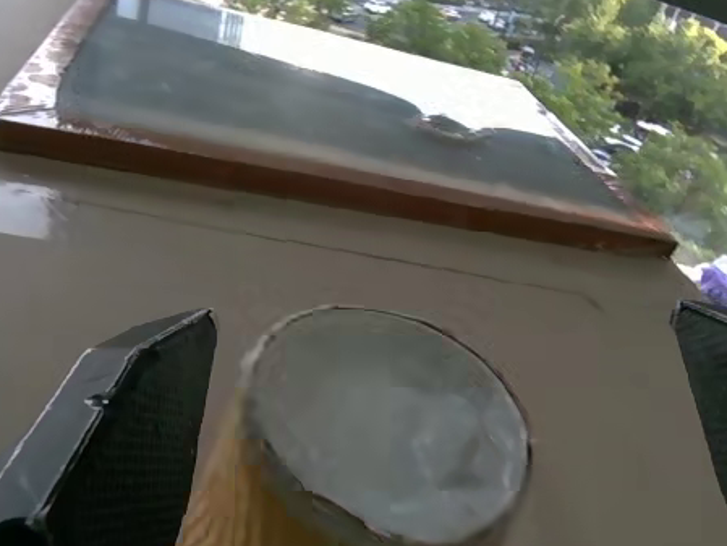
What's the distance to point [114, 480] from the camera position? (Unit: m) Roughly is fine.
About 0.07 m.
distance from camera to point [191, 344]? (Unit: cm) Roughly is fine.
About 9 cm.
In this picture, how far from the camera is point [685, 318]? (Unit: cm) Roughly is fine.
About 10 cm.
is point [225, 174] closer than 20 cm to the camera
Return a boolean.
False
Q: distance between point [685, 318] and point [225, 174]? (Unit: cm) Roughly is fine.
About 24 cm.
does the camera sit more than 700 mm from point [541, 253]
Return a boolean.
False
